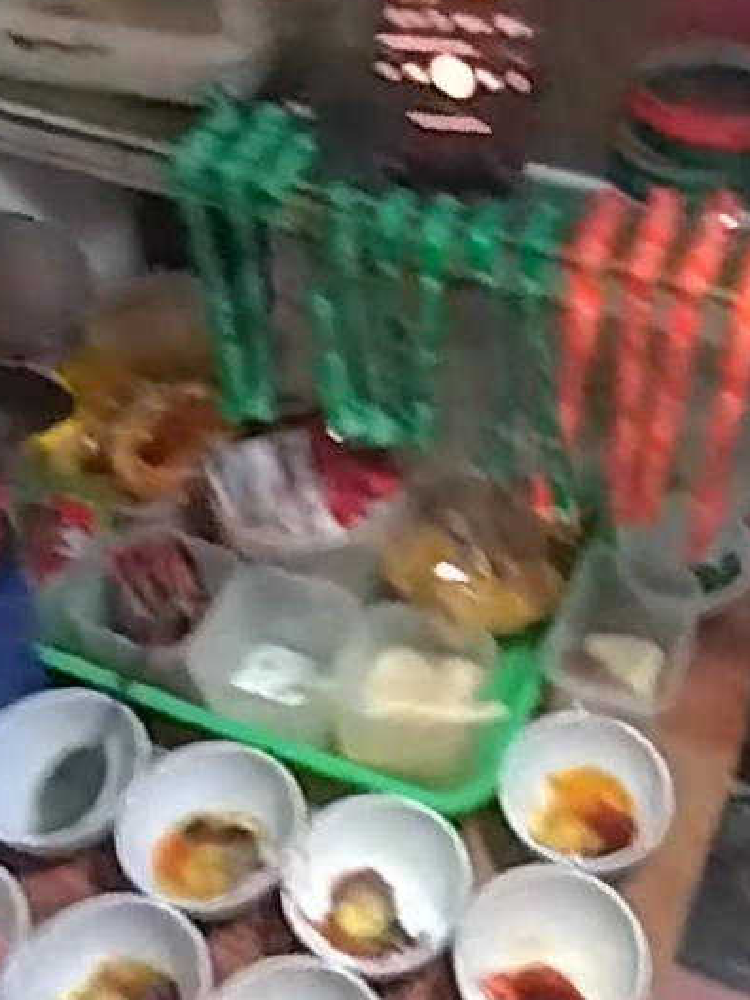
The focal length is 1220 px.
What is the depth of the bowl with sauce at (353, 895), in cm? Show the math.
Opposite edges: (280, 886), (474, 885)
True size ≈ 10.3 cm
Apparent size = √((474 - 280)² + (886 - 885)²) = 194 px
Depth = focal length × true size / apparent size = 1220 × 10.3 / 194 = 64.8 cm
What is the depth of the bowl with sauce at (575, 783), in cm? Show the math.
Opposite edges: (496, 793), (675, 793)
True size ≈ 10.2 cm
Apparent size = 675 - 496 = 179 px
Depth = focal length × true size / apparent size = 1220 × 10.2 / 179 = 69.5 cm
